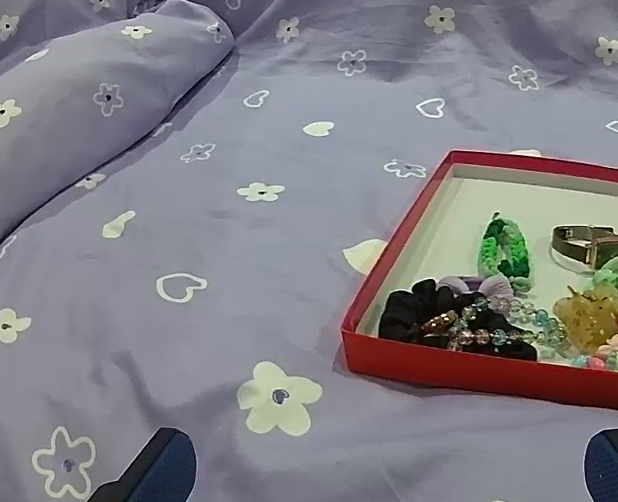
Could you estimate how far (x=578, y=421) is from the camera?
0.162m

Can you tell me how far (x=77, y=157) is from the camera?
50.7 centimetres

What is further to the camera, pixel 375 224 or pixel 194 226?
pixel 194 226

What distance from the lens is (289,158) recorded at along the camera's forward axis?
19.55 inches

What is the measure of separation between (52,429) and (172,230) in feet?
0.676

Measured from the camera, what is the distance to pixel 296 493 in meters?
0.172

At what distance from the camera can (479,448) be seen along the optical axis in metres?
0.158

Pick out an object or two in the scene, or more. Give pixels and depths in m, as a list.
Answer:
- red tray (532, 388): 0.195 m
- purple flowered bedspread (335, 53): 0.640 m
- watch (589, 249): 0.281 m

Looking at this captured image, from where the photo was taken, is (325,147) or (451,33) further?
(451,33)

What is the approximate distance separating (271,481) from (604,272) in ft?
0.784

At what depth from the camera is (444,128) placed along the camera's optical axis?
1.705 feet

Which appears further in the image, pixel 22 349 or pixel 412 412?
pixel 22 349

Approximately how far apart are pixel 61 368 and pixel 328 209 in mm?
248

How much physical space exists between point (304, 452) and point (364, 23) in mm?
603

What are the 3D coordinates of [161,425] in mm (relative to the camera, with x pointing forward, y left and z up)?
(222, 79, -87)

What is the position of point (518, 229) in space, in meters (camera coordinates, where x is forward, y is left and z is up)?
(0.325, -0.155, 0.019)

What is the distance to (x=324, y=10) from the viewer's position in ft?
2.113

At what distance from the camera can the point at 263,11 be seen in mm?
697
